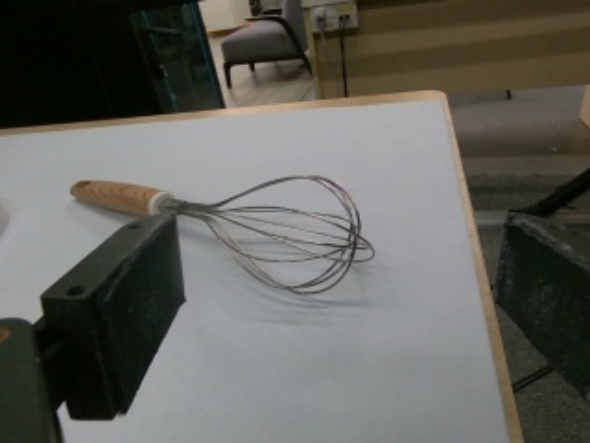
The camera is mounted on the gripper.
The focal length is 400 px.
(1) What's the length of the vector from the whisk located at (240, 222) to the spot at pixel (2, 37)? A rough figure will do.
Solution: 1.5 meters
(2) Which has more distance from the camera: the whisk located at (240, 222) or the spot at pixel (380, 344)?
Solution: the whisk located at (240, 222)
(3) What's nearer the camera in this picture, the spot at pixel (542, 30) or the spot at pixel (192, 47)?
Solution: the spot at pixel (542, 30)
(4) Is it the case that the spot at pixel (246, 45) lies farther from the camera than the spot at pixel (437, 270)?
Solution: yes
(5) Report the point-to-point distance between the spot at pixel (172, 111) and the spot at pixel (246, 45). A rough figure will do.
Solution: 1.6 meters
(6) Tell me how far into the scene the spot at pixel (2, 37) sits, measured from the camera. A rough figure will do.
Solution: 1.3 meters
